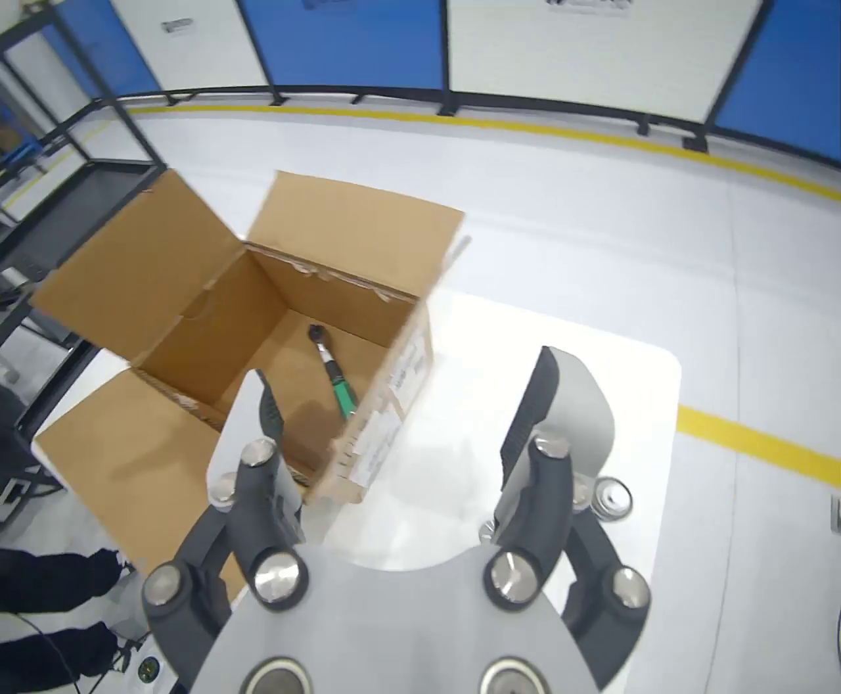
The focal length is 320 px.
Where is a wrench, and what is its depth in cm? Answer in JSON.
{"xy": [332, 375], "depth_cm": 48.9}
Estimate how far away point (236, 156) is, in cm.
213.6
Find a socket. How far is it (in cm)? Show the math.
Location: (611, 497)
Endpoints: (612, 478), (612, 521)
Span in pixels = 521 - 478 = 43 px
Real span: about 4.1 cm
Distance from the camera = focal length * real span / span in pixels = 320 * 4.1 / 43 = 30.5 cm
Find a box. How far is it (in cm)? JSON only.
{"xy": [164, 262], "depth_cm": 39.5}
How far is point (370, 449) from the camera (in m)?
0.369
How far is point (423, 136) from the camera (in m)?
1.977
